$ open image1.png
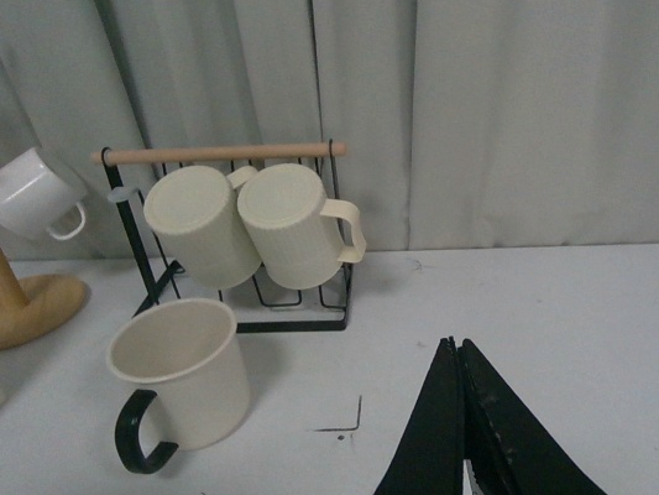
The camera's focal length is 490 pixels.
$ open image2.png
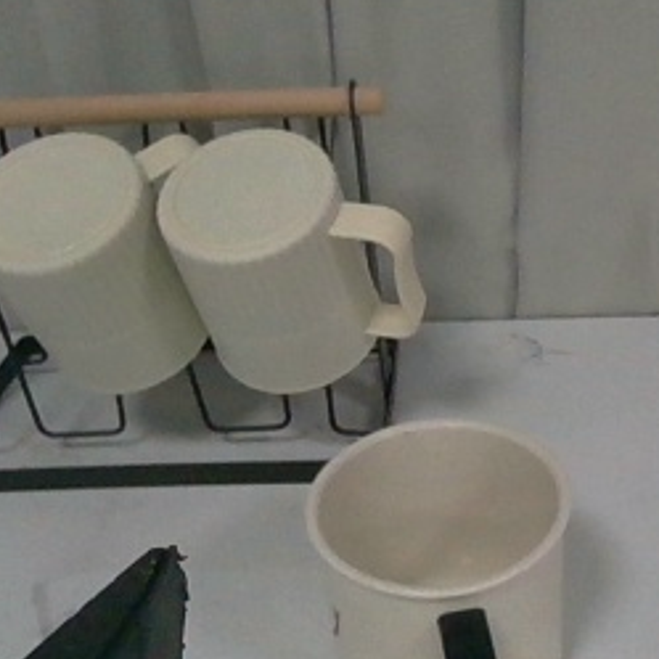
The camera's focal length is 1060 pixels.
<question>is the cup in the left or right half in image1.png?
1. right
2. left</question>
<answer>2. left</answer>
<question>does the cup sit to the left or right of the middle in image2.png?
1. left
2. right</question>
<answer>2. right</answer>
